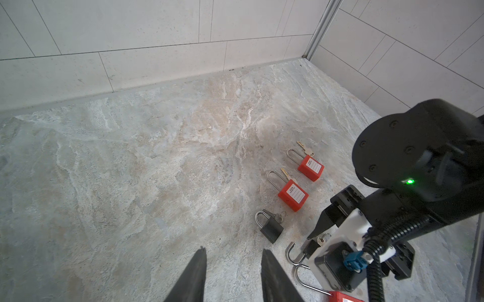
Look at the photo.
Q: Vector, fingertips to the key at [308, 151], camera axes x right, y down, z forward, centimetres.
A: (18.9, -7.0, 33.1)
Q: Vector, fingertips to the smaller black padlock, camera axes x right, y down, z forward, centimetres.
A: (6.5, 6.0, 19.1)
